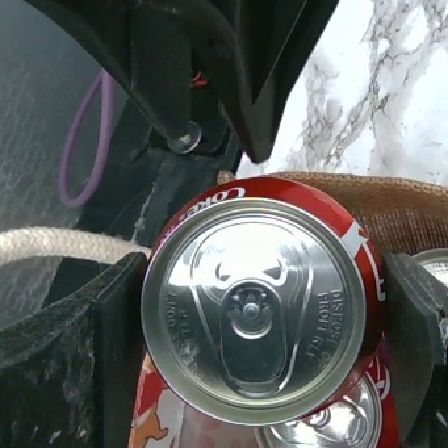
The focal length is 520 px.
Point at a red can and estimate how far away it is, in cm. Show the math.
Pixel: (264, 294)
Endpoints: (263, 178), (263, 425)
Size in the image = 425 − 178 = 247 px
Real size ≈ 5.9 cm
Distance = focal length × real size / size in the image = 520 × 5.9 / 247 = 12.4 cm
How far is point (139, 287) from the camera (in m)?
0.127
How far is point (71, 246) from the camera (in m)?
0.168
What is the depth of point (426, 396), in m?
0.098
